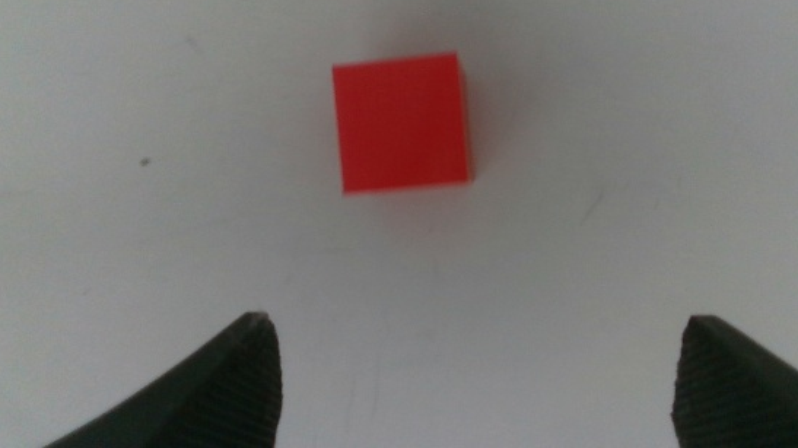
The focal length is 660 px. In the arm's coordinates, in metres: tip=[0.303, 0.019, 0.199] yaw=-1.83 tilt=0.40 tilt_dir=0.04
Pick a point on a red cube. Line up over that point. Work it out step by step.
Red cube: pixel (400, 123)
Spot straight below the gripper: (508, 267)
Offset right in the image: about -0.037 m
Offset up in the image: about 0.056 m
Image right, in the arm's axes = (cos(yaw), sin(yaw)) = (cos(-1.83), sin(-1.83)) = (-0.256, -0.967)
Image up, in the arm's axes = (-sin(yaw), cos(yaw)) = (0.967, -0.256)
Move = offset right * image right + offset up * image up = -0.037 * (-0.256, -0.967) + 0.056 * (0.967, -0.256) = (0.064, 0.021) m
Goal = tip + move = (0.303, 0.019) + (0.064, 0.021) = (0.367, 0.040) m
Length of the move = sqrt(0.064^2 + 0.021^2) = 0.067 m
Lined up already (within 0.02 m)? 0.067 >= 0.02, so no
